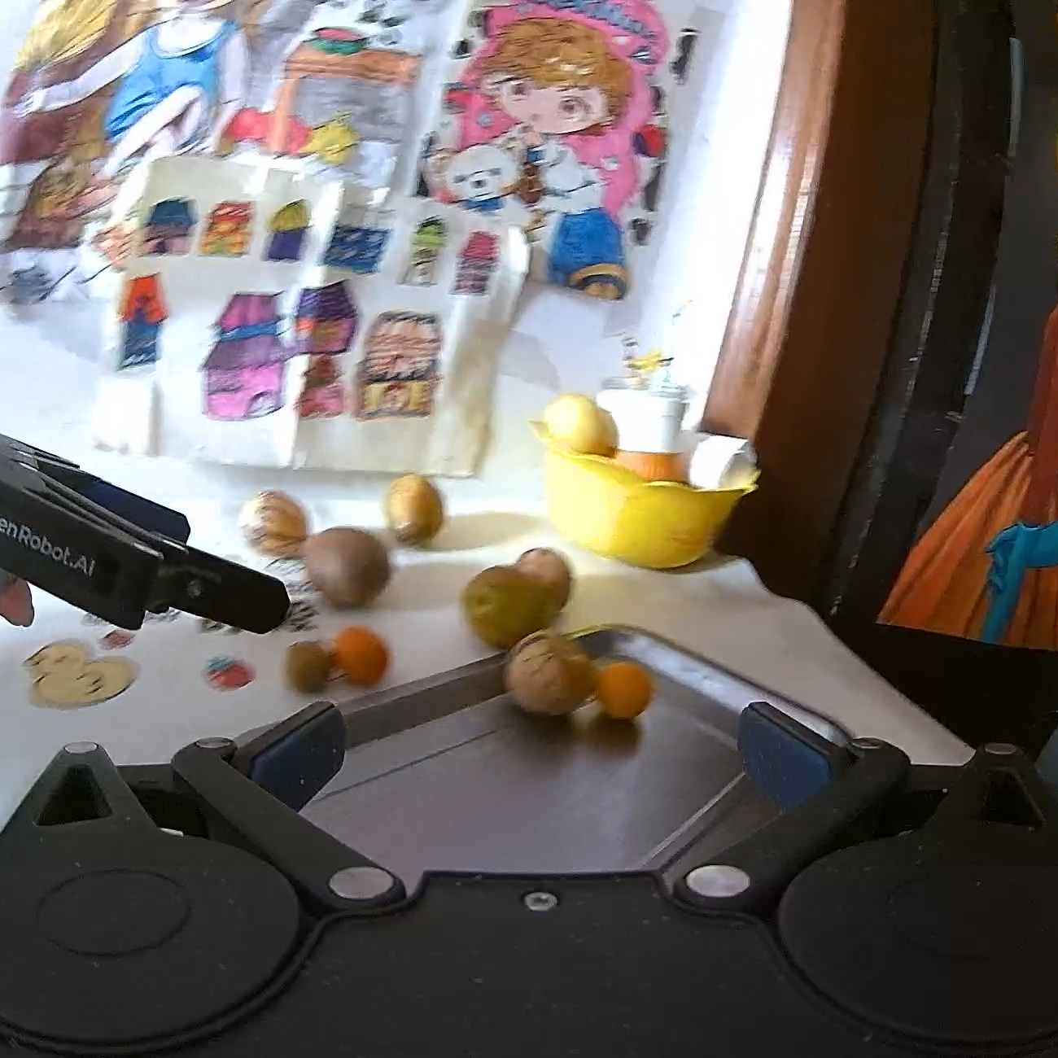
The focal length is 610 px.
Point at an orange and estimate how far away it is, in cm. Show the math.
Position in the image: (622, 681)
Endpoints: (596, 690), (653, 690)
Span in the image = 653 - 596 = 57 px
Actual span ≈ 3.2 cm
Distance from the camera = focal length · actual span / span in the image = 610 · 3.2 / 57 = 34.2 cm
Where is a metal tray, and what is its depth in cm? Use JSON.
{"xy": [450, 780], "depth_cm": 26.9}
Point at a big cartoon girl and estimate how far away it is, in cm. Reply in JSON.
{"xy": [1011, 563], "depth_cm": 75.7}
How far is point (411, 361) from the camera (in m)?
0.523
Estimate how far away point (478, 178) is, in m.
0.472
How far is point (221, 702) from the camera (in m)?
0.277
